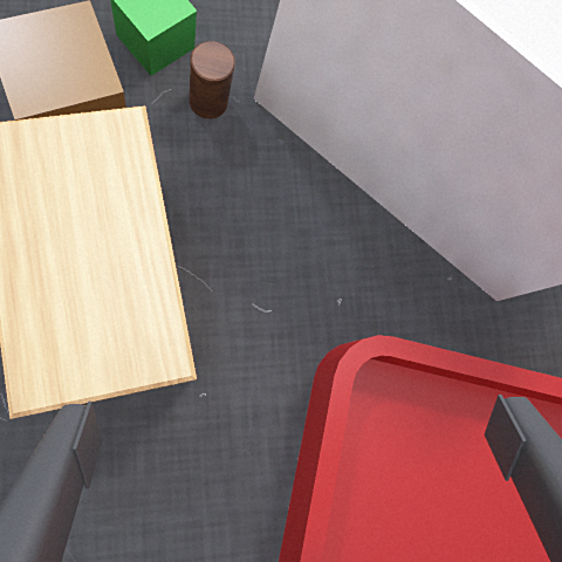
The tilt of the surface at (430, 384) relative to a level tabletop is 0°.
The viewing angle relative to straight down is 16°.
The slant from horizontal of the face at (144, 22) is 0°.
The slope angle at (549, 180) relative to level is 90°.
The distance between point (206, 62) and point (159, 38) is 2.7 cm.
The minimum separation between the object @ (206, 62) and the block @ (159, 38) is 1.6 cm.
